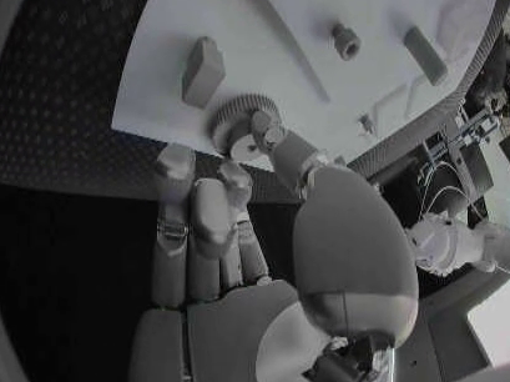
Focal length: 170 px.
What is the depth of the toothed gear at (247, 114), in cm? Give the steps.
Actual size ≈ 5.2 cm
Opposite edges: (211, 138), (271, 99)
Apparent size = √((271 - 211)² + (138 - 99)²) = 72 px
Distance = focal length × actual size / apparent size = 170 × 5.2 / 72 = 12.3 cm
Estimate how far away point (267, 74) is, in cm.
10.8
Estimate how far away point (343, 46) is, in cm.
7.2
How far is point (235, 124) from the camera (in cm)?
12.2
